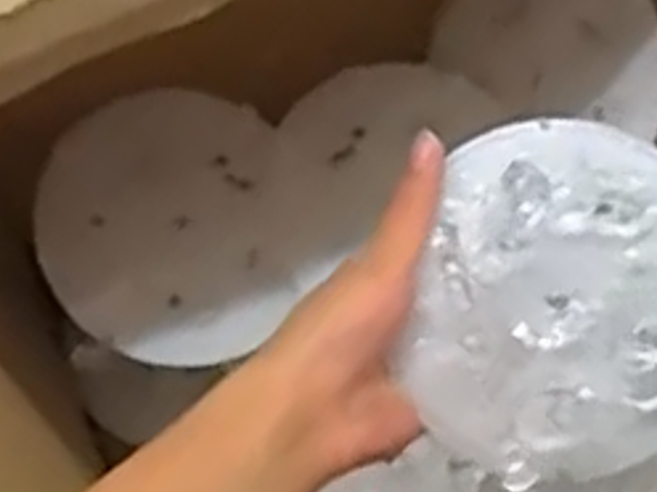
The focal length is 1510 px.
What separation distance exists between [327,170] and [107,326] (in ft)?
0.40

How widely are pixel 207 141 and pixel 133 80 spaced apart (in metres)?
0.04

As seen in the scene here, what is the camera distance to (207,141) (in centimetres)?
69.7

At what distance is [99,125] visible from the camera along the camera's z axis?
0.68 metres

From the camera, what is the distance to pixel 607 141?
0.55 metres

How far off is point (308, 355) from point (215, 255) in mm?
168

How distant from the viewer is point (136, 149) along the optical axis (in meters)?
0.68

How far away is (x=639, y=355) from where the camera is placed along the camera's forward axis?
54.9 centimetres

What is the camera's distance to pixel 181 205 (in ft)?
2.26

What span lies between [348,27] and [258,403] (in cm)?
26.5

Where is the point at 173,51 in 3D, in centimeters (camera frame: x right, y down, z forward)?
(-7.0, -8.8, 68.6)

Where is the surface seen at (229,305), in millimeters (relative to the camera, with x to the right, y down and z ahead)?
(-45, 27, 678)

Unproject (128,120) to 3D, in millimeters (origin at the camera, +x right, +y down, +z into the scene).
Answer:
(-90, -57, 683)

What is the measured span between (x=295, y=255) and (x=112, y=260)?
0.08m

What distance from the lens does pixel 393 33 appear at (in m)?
0.74

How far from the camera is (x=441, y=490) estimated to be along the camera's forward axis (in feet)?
2.49

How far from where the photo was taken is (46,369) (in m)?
0.71

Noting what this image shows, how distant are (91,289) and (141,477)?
7.77 inches
